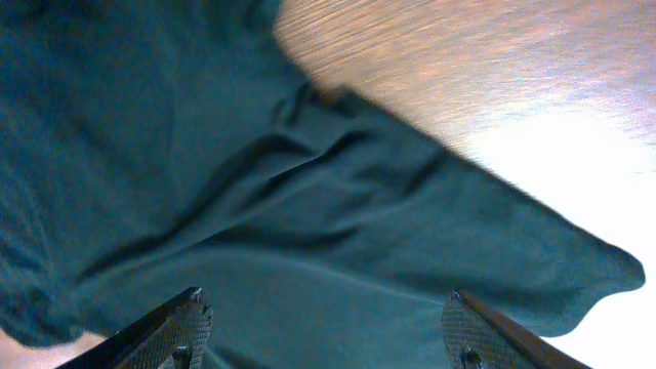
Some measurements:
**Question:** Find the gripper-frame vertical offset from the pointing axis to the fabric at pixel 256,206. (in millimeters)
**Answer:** Move the gripper 79 millimeters down.

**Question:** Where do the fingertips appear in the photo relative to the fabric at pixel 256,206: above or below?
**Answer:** The fingertips appear below the fabric at pixel 256,206 in the photo.

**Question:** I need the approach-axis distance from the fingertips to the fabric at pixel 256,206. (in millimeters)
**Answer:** Approx. 204 millimeters.

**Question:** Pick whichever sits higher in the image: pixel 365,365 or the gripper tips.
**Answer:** In the image, the gripper tips appear higher than pixel 365,365.

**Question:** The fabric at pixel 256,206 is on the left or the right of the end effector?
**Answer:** I'd say left.

